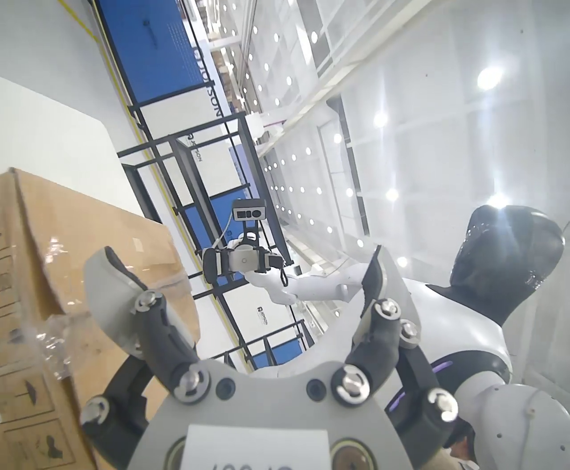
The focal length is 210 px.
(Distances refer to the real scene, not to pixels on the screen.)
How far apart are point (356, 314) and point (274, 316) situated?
341.5 centimetres

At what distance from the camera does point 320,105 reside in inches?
193.74

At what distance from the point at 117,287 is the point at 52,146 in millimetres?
534

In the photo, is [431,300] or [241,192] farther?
[241,192]

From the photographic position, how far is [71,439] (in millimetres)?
122

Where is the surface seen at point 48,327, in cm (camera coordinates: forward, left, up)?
(13.3, 15.3, -6.1)

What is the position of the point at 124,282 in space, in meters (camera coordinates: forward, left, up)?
(0.081, 0.057, -0.017)

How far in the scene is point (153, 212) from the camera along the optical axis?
1.34m

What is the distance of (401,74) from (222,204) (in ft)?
13.15

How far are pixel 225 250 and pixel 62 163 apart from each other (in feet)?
1.26

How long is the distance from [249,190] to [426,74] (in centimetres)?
362.5

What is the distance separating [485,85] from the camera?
2847 mm

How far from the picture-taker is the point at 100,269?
81mm

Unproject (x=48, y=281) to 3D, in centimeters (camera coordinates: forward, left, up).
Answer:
(14.2, 16.0, -3.0)

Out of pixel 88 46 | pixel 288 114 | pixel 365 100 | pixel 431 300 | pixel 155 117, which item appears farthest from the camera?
pixel 288 114

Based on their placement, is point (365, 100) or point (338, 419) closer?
point (338, 419)

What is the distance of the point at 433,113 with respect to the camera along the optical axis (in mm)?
3520

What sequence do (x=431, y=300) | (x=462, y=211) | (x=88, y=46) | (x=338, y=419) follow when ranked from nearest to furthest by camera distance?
1. (x=338, y=419)
2. (x=431, y=300)
3. (x=88, y=46)
4. (x=462, y=211)

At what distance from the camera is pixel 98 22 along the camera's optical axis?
7.342ft

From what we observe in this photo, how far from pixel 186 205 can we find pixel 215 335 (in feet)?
6.04

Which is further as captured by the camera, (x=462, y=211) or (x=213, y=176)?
(x=462, y=211)

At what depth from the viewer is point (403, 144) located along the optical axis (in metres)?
4.10

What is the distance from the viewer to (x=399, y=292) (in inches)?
3.75
